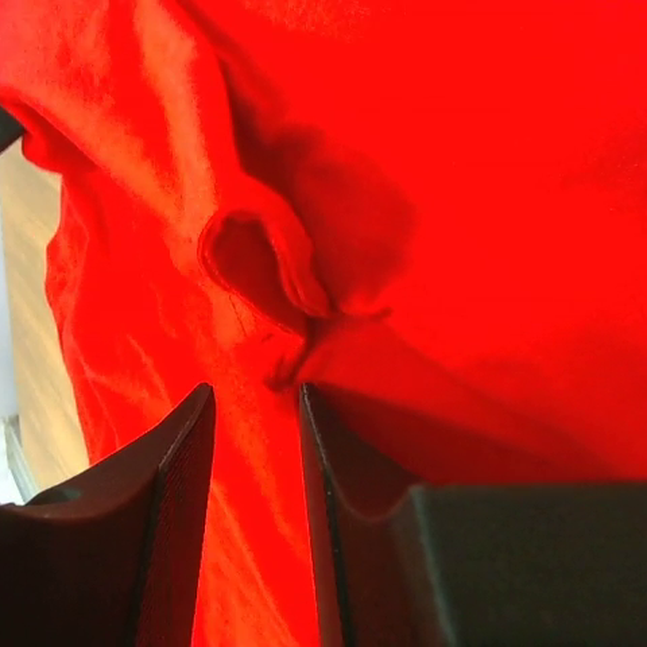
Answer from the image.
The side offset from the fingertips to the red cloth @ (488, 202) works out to 4.4 centimeters to the right.
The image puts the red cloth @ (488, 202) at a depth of 9.5 centimeters.
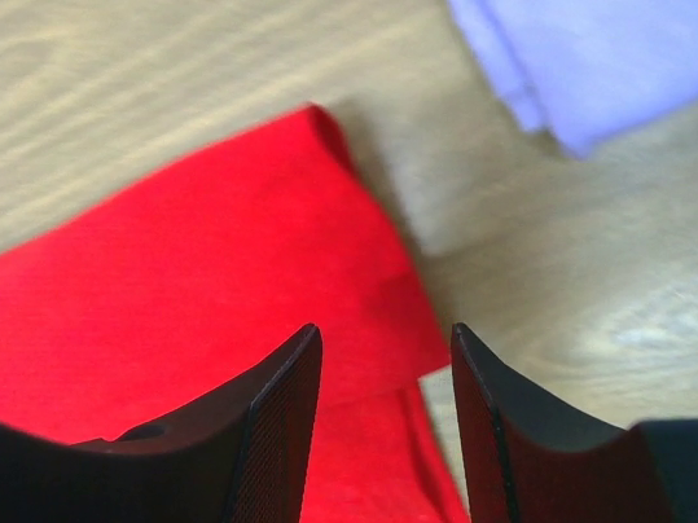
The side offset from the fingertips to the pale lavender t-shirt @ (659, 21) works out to 6.6 centimeters to the right.
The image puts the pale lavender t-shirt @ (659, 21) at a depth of 11.8 centimeters.
